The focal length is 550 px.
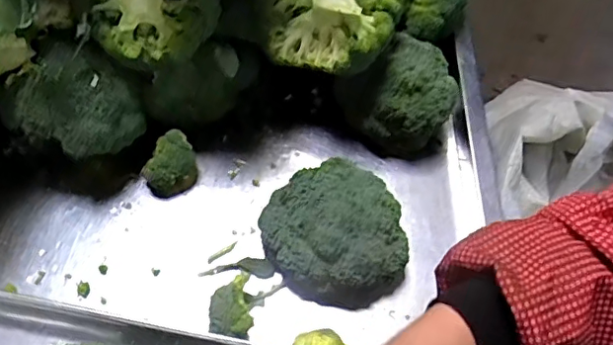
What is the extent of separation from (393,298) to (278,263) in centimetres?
12.1

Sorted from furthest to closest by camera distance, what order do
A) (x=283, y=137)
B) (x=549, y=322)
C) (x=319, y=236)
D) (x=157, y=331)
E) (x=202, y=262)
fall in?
(x=283, y=137)
(x=202, y=262)
(x=319, y=236)
(x=157, y=331)
(x=549, y=322)

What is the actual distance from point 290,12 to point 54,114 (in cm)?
24.8

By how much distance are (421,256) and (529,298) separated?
272 millimetres

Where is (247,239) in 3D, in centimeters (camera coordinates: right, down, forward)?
(-6.1, 6.9, 56.3)

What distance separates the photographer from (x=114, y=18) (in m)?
0.503

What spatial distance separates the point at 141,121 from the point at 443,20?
0.342m

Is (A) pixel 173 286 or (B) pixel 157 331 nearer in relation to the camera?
(B) pixel 157 331

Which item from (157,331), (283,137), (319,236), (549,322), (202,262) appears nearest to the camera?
(549,322)

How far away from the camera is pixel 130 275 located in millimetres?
541

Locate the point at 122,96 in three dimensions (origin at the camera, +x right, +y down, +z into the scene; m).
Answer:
(-0.178, -0.074, 0.527)

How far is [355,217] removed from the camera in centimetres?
49.1

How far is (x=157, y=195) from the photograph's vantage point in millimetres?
584

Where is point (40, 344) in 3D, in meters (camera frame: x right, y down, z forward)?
(-0.196, 0.127, 0.399)

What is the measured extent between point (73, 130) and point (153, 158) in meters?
0.088

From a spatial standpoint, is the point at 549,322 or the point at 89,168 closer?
the point at 549,322

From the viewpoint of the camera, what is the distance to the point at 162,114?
1.832 feet

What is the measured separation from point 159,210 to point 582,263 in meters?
0.405

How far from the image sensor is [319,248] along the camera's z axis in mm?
497

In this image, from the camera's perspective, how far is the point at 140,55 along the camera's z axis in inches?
20.19

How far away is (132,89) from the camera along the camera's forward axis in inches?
21.17

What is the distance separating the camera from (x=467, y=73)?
0.644 metres

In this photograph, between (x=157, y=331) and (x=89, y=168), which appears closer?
(x=157, y=331)
